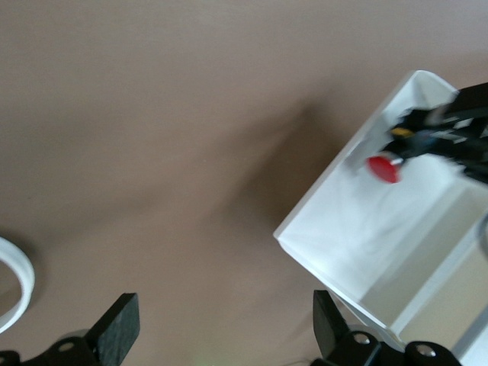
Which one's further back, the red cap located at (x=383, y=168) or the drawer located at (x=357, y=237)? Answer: drawer
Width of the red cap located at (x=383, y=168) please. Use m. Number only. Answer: 0.041
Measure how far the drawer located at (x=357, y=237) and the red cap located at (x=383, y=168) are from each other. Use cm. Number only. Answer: 11.1
